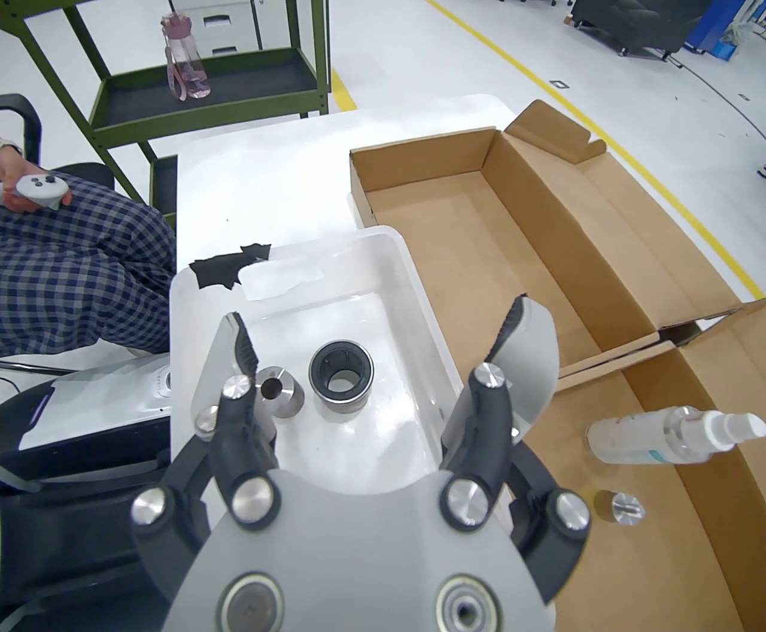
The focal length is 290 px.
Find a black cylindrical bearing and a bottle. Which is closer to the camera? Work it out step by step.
Black cylindrical bearing: pixel (339, 356), depth ≈ 24.3 cm
Bottle: pixel (184, 64), depth ≈ 77.1 cm
Depths: 24.3 < 77.1
Answer: black cylindrical bearing
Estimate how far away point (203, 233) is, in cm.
38.1
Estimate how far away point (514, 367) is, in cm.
9.0
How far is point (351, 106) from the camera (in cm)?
162.6
